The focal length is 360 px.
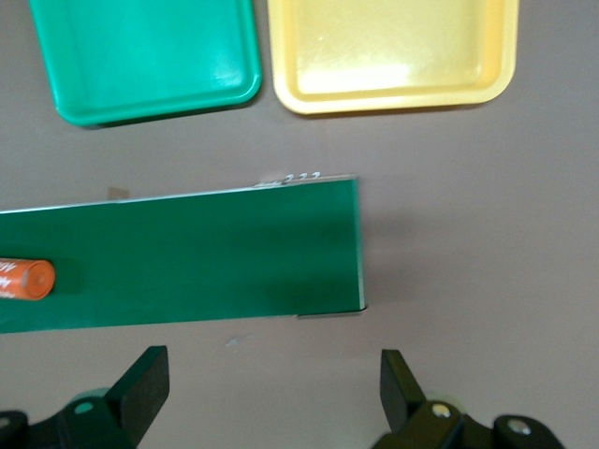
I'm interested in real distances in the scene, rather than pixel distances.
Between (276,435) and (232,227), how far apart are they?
33.7 cm

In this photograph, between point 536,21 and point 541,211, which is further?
point 541,211

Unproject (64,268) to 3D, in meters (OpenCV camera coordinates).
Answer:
(-0.281, 0.051, 0.424)

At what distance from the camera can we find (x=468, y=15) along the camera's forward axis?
408 mm

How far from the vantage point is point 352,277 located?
411 mm

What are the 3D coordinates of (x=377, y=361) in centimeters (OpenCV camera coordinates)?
(10.5, 18.8, 50.0)

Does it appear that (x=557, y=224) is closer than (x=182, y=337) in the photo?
Yes

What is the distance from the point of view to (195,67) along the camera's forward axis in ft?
1.427

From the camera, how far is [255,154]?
45.4 centimetres

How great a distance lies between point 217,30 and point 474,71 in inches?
12.00

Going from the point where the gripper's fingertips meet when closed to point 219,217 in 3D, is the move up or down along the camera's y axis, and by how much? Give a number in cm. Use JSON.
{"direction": "up", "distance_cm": 6.9}

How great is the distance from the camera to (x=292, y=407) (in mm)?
522

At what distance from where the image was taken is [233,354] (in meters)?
0.510

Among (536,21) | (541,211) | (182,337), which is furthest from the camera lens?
(182,337)

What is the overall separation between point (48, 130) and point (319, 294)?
40.4cm

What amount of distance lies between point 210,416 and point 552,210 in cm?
54.6

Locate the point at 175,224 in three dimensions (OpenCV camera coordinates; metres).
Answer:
(-0.142, -0.001, 0.406)

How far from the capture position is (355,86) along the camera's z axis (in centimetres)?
43.0

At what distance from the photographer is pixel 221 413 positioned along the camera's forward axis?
0.531m

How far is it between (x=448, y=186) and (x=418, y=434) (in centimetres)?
39.8

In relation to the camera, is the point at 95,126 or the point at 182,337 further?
the point at 182,337

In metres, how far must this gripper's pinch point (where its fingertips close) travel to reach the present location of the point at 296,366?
0.371

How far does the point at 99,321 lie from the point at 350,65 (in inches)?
16.85

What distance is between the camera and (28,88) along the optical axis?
45.3cm

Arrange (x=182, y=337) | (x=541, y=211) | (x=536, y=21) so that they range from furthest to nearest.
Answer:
1. (x=182, y=337)
2. (x=541, y=211)
3. (x=536, y=21)

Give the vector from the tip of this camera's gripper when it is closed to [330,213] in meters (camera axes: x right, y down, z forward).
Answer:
(0.042, -0.073, 0.232)

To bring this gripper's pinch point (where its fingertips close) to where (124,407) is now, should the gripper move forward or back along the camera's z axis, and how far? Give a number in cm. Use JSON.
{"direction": "back", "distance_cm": 5.0}
